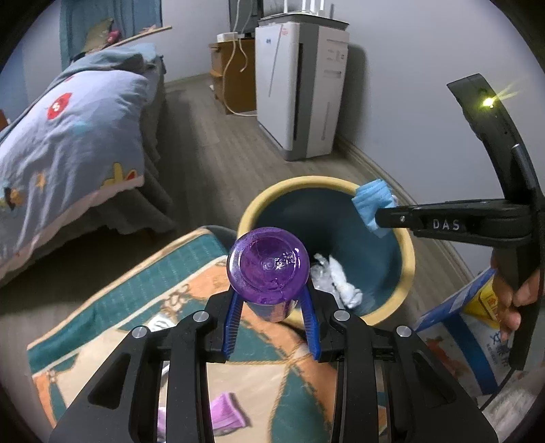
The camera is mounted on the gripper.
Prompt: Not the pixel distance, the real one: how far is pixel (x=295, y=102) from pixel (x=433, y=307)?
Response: about 80.3 centimetres

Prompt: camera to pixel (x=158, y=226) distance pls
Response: about 52.5 centimetres

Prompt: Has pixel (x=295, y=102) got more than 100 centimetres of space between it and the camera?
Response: no

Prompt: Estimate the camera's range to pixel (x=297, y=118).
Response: about 69.6 centimetres

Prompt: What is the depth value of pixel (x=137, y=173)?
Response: about 31.5 centimetres

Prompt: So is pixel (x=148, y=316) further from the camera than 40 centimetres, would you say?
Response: no

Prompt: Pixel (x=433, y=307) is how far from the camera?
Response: about 44.3 centimetres

